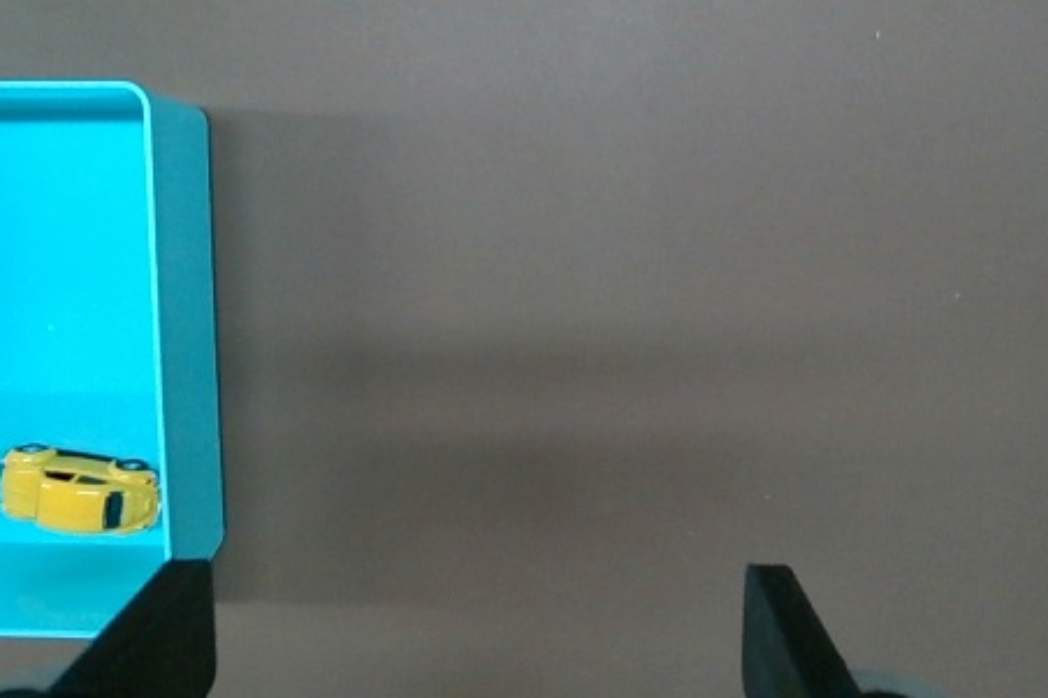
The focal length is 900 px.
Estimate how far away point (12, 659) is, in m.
0.64
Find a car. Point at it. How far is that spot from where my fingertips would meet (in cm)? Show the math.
Where the fingertips would meet: pixel (484, 579), depth ~ 16.4 cm
Car: pixel (61, 490), depth ~ 57.8 cm
Forward = object depth - fingertip depth = 57.8 - 16.4 = 41.4 cm
Right of the fingertips ~ -30.0 cm
Down from the fingertips ~ 10.0 cm
Straight-line distance = sqrt(forward**2 + right**2 + down**2) = sqrt(41.4**2 + (-30.0)**2 + 10.0**2) = 52.1 cm
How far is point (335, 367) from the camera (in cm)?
60.6
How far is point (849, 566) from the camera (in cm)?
61.0
